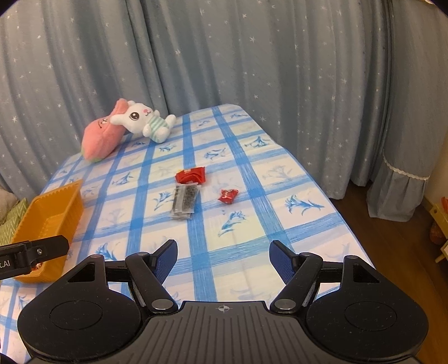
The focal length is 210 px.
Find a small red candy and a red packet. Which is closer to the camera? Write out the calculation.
Small red candy: pixel (228, 196), depth ≈ 35.6 cm
Red packet: pixel (191, 174), depth ≈ 41.0 cm
Compare the depths: 35.6 < 41.0
Answer: small red candy
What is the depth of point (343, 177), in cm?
114.2
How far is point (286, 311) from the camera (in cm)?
5.4
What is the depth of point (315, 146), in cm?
110.1
